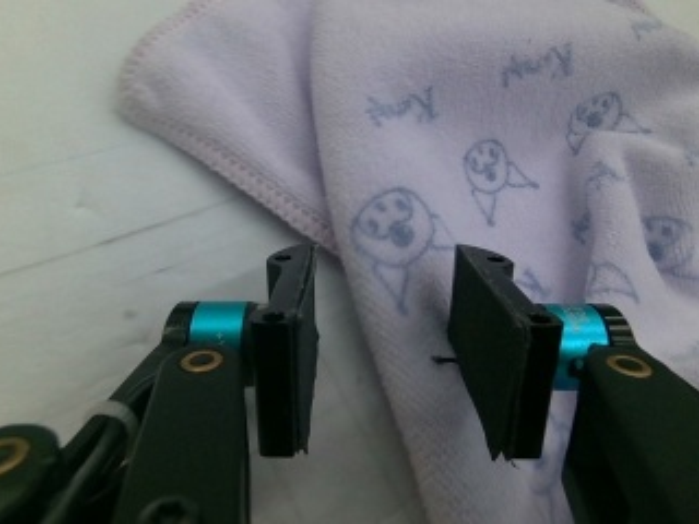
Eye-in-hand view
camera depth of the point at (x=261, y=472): 94 mm
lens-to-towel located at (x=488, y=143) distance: 146 mm
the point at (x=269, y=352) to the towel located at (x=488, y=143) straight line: 106 mm
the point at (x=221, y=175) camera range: 124 mm
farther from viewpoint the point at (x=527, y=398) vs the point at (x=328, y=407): the point at (x=328, y=407)
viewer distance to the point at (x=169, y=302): 104 mm
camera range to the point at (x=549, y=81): 152 mm
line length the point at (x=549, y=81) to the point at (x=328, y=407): 122 mm
